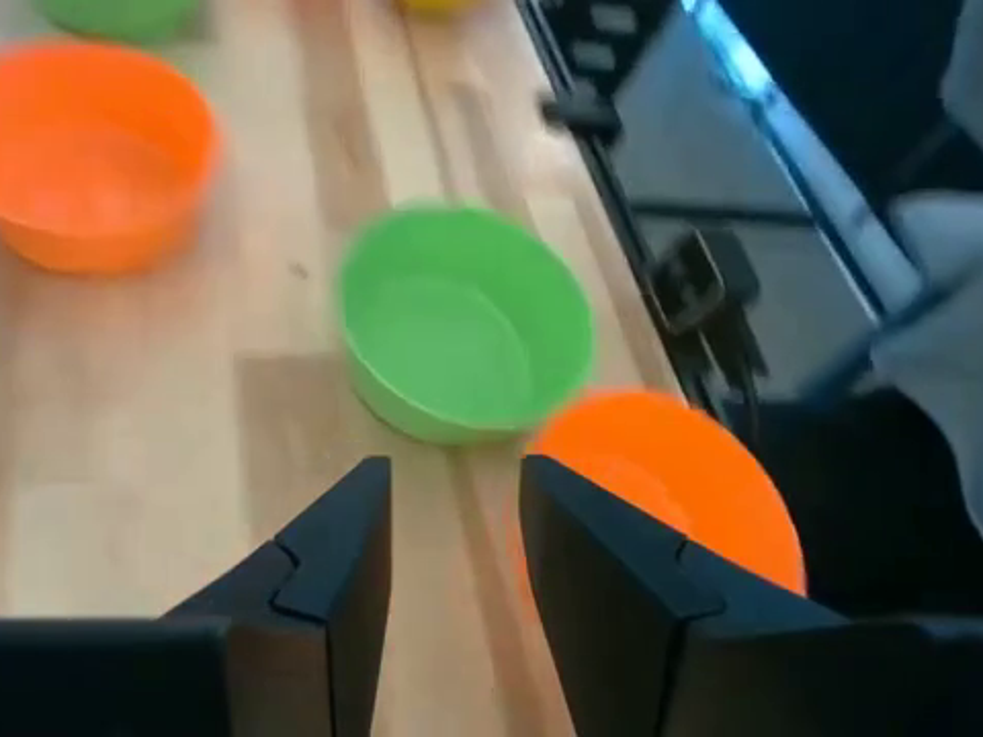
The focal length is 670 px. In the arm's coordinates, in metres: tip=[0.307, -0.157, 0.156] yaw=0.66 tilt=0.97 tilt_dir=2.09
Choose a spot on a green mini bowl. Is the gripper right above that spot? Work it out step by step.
Green mini bowl: at (465, 310)
Spot straight below the gripper: (338, 680)
Gap right in the picture ≈ 0.056 m
Gap up in the picture ≈ 0.180 m
Picture right, in the arm's axes = (cos(yaw), sin(yaw)) = (cos(0.66), sin(0.66)) = (0.790, 0.613)
Picture up, in the arm's axes = (-sin(yaw), cos(yaw)) = (-0.613, 0.790)
Move = gap right × picture right + gap up × picture up = 0.056 × (0.790, 0.613) + 0.180 × (-0.613, 0.790) = (-0.066, 0.177) m
Target = tip + move = (0.307, -0.157) + (-0.066, 0.177) = (0.241, 0.020) m
Distance to move = √((-0.066)² + 0.177²) = 0.189 m
Lined up (within 0.02 m)? 0.189 ≥ 0.02, so no
